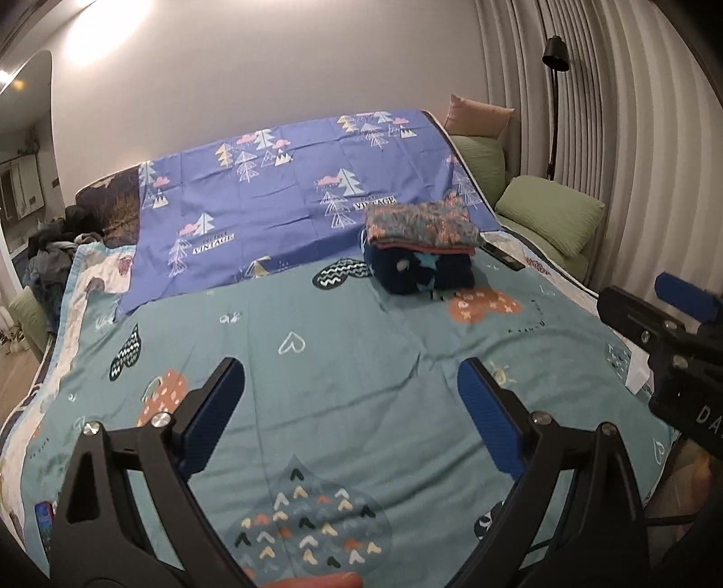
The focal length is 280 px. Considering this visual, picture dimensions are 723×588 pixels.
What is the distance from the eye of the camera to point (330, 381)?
1.084 ft

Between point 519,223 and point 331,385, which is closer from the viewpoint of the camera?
point 331,385

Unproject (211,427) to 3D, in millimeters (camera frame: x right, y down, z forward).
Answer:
(-45, 46, 75)

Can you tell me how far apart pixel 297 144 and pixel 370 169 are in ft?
1.138

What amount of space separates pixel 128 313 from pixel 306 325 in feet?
2.057

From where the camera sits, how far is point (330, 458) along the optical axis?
0.241m

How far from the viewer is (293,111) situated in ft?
3.722

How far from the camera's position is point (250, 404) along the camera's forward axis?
304 mm

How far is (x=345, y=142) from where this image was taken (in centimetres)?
111.7

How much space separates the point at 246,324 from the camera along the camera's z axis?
0.457 metres

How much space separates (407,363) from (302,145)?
1.075 m

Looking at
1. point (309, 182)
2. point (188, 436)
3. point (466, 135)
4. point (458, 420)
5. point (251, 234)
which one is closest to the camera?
point (188, 436)

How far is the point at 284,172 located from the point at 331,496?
109.4 cm

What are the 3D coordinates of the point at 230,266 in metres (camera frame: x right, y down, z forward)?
(-0.353, -0.061, 0.775)

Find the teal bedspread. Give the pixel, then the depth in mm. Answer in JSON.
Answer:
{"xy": [316, 326], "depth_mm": 436}

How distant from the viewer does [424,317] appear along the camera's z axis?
426 mm

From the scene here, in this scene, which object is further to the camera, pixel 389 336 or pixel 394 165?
pixel 394 165

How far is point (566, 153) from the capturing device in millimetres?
889
